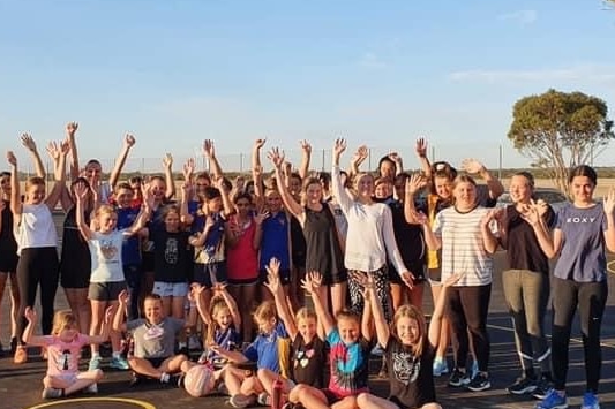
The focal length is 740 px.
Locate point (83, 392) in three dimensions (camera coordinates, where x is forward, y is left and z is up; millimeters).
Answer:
(6616, 2009, -1687)

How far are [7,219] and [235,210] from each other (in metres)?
2.50

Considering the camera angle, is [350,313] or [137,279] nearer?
[350,313]

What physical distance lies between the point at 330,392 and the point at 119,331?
2.55 metres

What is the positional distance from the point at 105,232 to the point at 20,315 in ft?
5.01

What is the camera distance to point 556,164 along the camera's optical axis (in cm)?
3788

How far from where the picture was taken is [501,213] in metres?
6.63

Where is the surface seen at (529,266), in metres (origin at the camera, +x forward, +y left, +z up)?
(6.32, -1.89, -0.53)

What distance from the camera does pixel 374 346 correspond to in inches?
300

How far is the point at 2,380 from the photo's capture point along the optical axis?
23.0 ft

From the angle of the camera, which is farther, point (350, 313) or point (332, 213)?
point (332, 213)

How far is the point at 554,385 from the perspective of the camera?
20.0ft

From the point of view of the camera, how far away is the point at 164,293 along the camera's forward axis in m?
7.74

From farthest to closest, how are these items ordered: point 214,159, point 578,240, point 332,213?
point 214,159, point 332,213, point 578,240

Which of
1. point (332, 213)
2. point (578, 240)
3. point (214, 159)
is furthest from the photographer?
point (214, 159)

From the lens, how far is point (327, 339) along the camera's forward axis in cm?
606

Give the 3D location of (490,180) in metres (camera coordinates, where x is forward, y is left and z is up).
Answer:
(6.80, -1.69, 0.22)

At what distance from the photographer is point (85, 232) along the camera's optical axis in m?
7.44

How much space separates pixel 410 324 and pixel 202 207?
11.0ft

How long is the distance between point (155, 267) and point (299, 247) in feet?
5.24

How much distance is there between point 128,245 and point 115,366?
1322 mm

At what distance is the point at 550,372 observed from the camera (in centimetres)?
654
